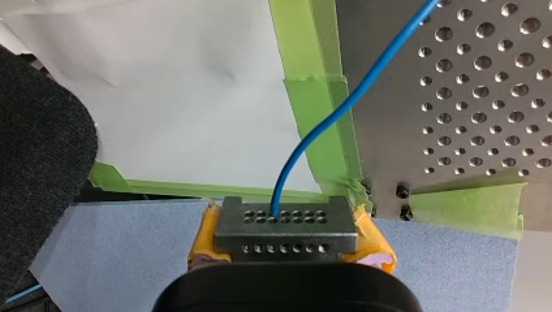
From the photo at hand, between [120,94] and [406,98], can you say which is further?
[120,94]

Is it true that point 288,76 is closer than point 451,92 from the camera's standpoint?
No

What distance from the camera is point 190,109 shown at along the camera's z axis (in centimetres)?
33.4

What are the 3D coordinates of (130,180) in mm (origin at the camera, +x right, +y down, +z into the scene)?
(-173, 15, 462)

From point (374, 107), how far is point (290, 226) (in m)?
0.174

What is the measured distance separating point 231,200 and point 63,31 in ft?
0.888

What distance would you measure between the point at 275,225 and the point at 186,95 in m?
0.229

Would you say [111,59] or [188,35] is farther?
[111,59]

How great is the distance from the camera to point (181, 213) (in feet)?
1.509

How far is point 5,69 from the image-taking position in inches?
13.40

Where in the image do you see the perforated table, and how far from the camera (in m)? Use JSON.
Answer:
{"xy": [469, 98], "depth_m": 0.241}

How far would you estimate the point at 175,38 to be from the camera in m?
0.281

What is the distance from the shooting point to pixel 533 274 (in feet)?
1.336

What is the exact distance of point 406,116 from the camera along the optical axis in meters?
0.266

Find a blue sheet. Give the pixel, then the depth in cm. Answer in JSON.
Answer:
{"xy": [130, 239], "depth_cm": 50.4}

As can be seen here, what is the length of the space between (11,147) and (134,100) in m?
0.111

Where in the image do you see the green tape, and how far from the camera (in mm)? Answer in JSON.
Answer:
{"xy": [313, 98], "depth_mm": 279}

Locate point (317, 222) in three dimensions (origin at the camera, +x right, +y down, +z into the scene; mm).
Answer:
(12, 17, 118)

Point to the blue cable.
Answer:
(333, 118)

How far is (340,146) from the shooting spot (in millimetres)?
307

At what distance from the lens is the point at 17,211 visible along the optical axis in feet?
1.133
